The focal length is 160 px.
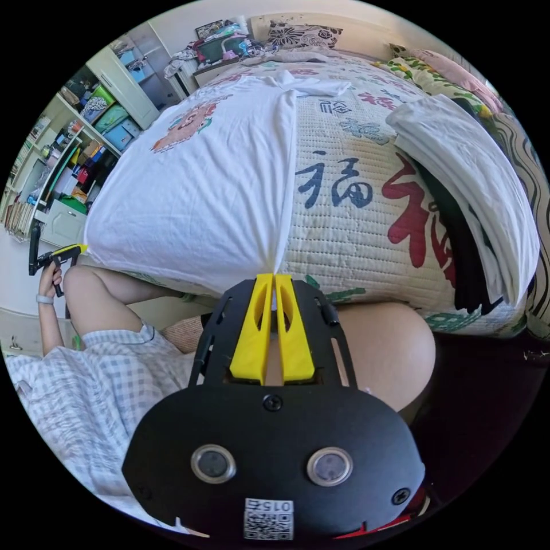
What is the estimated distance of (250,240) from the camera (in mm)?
182

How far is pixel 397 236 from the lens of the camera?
0.144 m

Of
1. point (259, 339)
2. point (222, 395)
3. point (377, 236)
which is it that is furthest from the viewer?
point (377, 236)

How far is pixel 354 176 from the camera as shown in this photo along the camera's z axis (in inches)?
6.36

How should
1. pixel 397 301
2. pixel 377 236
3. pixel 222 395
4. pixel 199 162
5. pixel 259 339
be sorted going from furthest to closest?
pixel 199 162, pixel 397 301, pixel 377 236, pixel 259 339, pixel 222 395

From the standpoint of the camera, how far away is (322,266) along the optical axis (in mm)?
170

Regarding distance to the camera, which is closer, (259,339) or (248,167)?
(259,339)

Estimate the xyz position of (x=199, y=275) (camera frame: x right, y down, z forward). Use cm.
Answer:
(-11.9, -0.6, 23.2)

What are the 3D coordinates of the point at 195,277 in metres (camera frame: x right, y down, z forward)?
(-0.129, -0.003, 0.239)

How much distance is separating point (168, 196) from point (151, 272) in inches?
5.88

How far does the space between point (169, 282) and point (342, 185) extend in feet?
1.158

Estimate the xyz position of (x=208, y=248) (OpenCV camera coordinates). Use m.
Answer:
(-0.089, -0.040, 0.198)

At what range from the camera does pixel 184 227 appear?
19.6 centimetres

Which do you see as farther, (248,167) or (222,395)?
(248,167)

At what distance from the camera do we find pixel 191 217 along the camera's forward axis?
0.193 metres

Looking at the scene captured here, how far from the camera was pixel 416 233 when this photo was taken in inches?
5.43

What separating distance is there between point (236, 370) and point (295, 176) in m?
0.206

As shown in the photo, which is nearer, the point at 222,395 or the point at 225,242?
the point at 222,395

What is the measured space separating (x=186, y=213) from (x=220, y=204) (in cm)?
5.6

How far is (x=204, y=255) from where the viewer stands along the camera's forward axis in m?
0.204

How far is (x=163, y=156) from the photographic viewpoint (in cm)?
24.4

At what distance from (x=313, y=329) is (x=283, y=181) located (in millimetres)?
175

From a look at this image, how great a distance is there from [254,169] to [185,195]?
109mm
